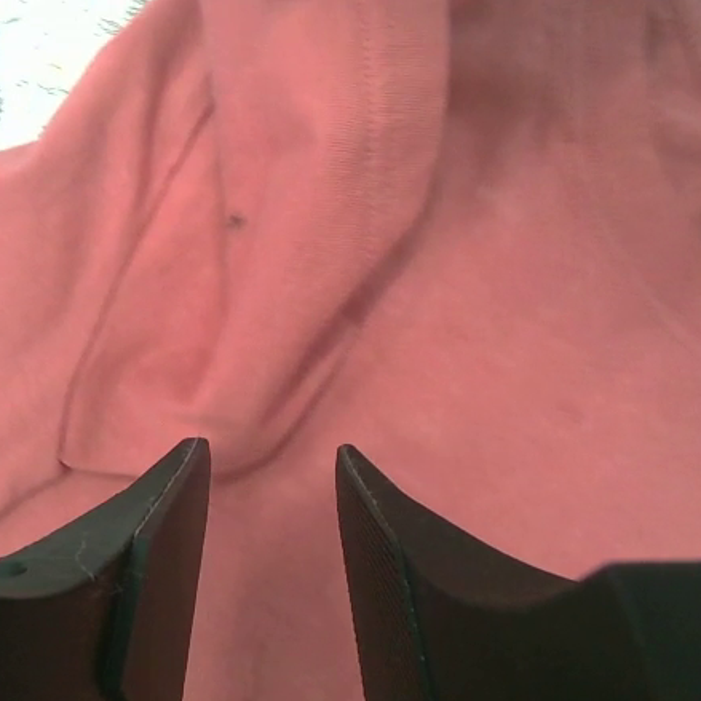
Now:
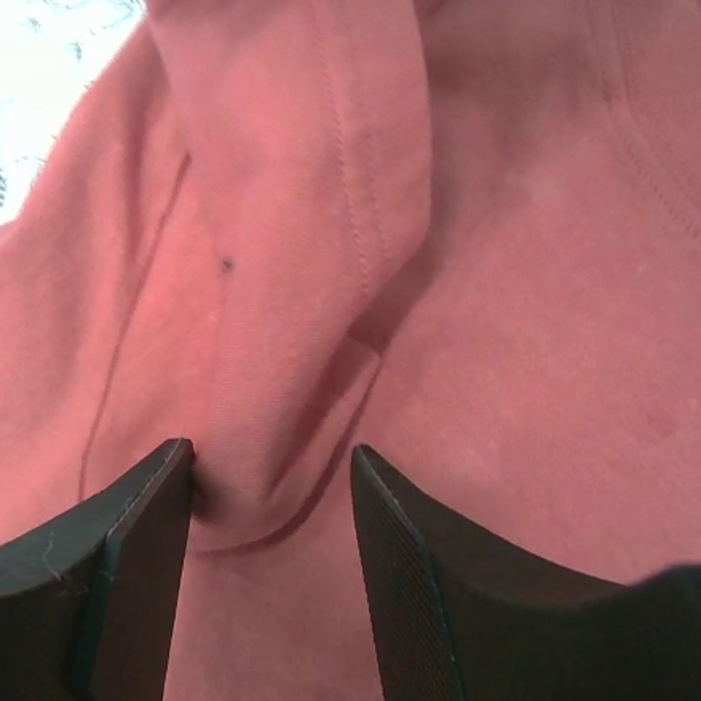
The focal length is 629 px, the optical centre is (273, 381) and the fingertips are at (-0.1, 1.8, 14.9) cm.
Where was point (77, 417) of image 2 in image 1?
[68, 345]
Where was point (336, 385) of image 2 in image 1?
[320, 348]
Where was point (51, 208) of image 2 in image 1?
[74, 143]
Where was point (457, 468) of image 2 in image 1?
[408, 431]
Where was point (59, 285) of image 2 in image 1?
[70, 217]
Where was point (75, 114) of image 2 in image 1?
[104, 55]
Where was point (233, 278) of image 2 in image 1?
[250, 238]
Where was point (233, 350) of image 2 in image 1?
[248, 303]
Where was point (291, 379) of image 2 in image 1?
[293, 337]
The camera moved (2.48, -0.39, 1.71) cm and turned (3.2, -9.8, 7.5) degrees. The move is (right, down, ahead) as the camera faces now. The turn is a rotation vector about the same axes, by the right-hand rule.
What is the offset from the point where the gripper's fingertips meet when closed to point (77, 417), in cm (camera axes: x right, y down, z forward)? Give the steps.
Match in image 1: (68, 345)
Lens distortion: small
Corrected for the turn = (68, 345) rotated by (-3.2, 9.8, -7.5) degrees = (181, 400)
Disparity in x = 181 - 77 = 104 px
Pixels from centre = 181 - 273 = -92 px
Depth = (focal length * move right - pixels from centre * move ahead) / disparity = (629 * 2.48 - (-92) * 1.71) / 104 = (1559.92 - (-157.32)) / 104 = 1717.24 / 104 = 16.5 cm
Right of the camera = (x - centre x) * depth / focal length = (77 - 273) * 16.5 / 629 = -5.1 cm
Down from the camera = (y - centre y) * depth / focal length = (417 - 381) * 16.5 / 629 = 0.9 cm
Offset = (right, down, depth) - fingertips = (-5.1, 0.9, 16.5) - (-0.1, 1.8, 14.9) = (-5.0, -0.9, 1.6) cm
Is that point where the fingertips would close? no
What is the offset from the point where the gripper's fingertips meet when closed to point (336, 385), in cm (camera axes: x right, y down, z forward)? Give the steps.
Match in image 1: (320, 348)
Lens distortion: small
Corrected for the turn = (320, 348) rotated by (-3.2, 9.8, -7.5) degrees = (428, 370)
Disparity in x = 428 - 336 = 92 px
Pixels from centre = 428 - 273 = 155 px
Depth = (focal length * move right - pixels from centre * move ahead) / disparity = (629 * 2.48 - 155 * 1.71) / 92 = (1559.92 - 265.05) / 92 = 1294.87 / 92 = 14.1 cm
Right of the camera = (x - centre x) * depth / focal length = (336 - 273) * 14.1 / 629 = 1.4 cm
Down from the camera = (y - centre y) * depth / focal length = (385 - 381) * 14.1 / 629 = 0.1 cm
Offset = (right, down, depth) - fingertips = (1.4, 0.1, 14.1) - (-0.1, 1.8, 14.9) = (1.5, -1.7, -0.8) cm
Is that point where the fingertips would close? maybe
